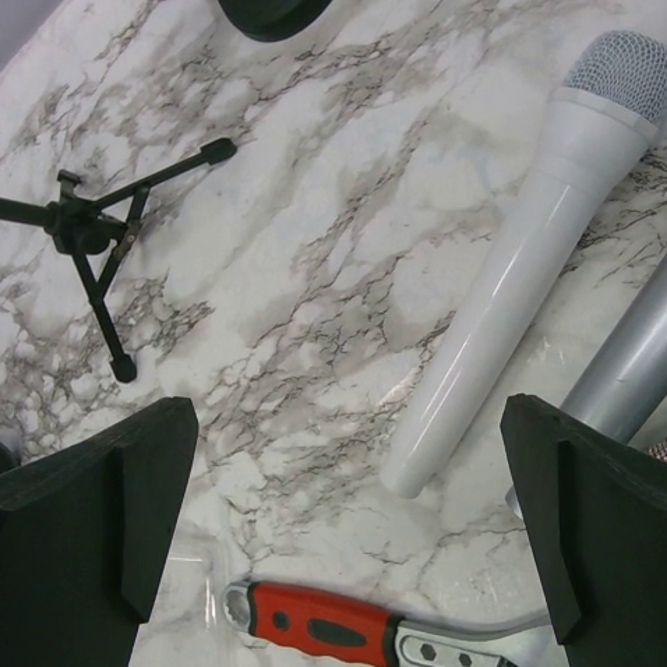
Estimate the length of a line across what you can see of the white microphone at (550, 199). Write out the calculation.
Real size ≈ 21.3 cm
Endpoints: (390, 448), (652, 41)
Size in pixels = √((652 − 390)² + (448 − 41)²) = 484 px
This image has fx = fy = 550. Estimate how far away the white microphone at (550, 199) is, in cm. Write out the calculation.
Distance = focal length × real size / size in pixels = 550 × 21.3 / 484 = 24.2 cm
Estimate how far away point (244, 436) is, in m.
0.371
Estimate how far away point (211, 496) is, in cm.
38.6
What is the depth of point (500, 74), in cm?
28.4
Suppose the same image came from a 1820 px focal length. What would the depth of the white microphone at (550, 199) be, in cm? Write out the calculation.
Distance = focal length × real size / size in pixels = 1820 × 21.3 / 484 = 80.1 cm
